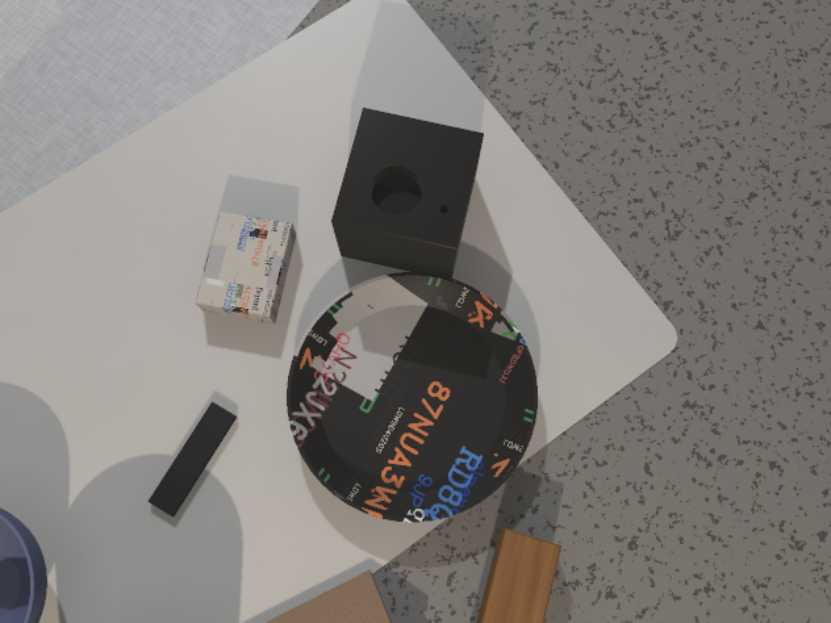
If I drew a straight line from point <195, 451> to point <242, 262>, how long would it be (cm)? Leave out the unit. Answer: 12.8
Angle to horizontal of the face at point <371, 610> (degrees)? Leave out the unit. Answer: 25
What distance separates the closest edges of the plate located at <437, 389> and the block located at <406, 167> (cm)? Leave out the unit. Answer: 0.4
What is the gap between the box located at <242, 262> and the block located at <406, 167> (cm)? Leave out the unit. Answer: 3.4
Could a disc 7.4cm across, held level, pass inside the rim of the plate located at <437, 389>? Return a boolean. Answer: true
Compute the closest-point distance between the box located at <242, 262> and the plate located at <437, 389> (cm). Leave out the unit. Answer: 2.6
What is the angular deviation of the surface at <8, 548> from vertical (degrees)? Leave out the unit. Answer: 56
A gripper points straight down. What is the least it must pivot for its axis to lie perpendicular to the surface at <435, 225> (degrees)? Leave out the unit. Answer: 0
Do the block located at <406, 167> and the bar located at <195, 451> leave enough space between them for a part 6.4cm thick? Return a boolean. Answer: true
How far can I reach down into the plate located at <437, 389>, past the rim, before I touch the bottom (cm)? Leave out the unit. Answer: 1.7
